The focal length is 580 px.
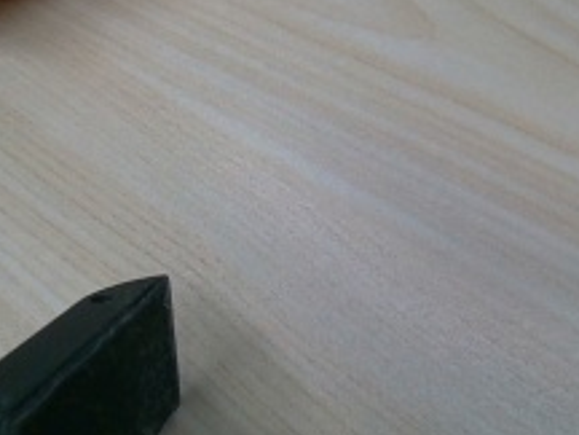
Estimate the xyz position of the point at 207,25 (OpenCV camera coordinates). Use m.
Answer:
(-0.019, -0.046, 0.149)

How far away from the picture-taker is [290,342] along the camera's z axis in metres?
0.103

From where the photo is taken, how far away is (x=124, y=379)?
73 millimetres

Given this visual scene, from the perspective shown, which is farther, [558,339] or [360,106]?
[360,106]

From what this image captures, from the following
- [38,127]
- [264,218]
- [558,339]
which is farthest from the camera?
[38,127]

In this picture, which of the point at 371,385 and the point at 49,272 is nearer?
the point at 371,385

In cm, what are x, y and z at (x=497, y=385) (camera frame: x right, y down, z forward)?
(3.5, 2.8, 9.3)

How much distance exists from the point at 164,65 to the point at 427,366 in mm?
92

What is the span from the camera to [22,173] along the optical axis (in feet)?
0.433

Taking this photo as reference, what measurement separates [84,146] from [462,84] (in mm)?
83

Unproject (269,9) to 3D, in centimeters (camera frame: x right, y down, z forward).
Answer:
(-0.4, -5.1, 15.0)

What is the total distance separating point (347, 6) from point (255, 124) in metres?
0.042

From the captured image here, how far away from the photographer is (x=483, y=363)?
95 millimetres

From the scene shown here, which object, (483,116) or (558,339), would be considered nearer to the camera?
(558,339)

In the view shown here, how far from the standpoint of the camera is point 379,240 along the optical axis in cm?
11.1

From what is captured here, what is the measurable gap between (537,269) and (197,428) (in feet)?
0.218

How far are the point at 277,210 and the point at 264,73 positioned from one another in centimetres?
3.7

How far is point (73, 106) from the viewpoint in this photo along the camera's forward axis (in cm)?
14.0

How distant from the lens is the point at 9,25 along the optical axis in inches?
6.19

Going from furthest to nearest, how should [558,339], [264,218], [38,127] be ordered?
1. [38,127]
2. [264,218]
3. [558,339]

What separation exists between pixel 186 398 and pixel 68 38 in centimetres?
9.5

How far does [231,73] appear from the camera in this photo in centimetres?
13.9

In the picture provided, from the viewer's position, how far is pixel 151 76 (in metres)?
0.142
